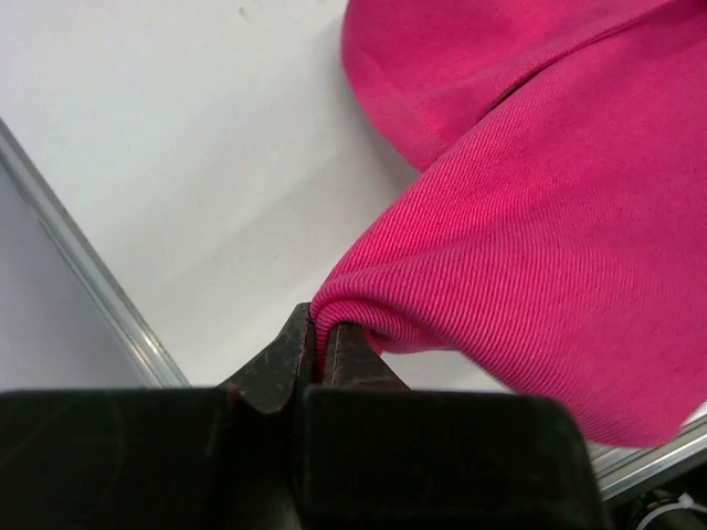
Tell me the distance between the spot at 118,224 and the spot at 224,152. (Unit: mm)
110
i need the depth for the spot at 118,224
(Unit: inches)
14.1
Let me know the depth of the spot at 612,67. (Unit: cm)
18.3
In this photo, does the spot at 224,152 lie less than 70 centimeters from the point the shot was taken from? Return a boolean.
True
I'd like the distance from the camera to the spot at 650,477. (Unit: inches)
12.8
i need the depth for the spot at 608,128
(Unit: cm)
17.8
